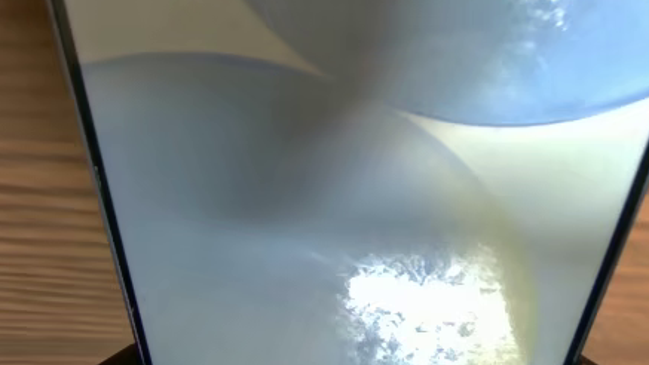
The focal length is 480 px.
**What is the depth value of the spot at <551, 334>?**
7 cm from the camera.

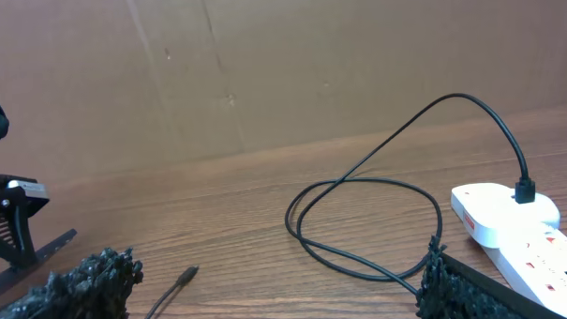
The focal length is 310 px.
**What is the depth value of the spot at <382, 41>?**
54 cm from the camera.

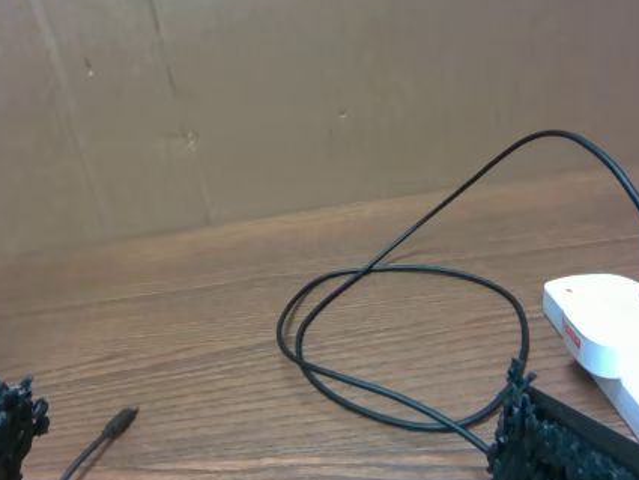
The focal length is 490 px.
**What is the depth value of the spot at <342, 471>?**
29 cm from the camera.

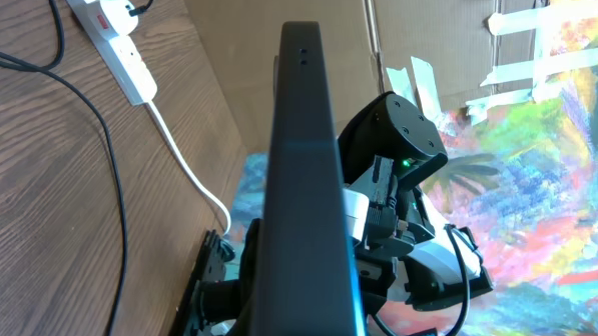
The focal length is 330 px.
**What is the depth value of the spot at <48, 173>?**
36 cm from the camera.

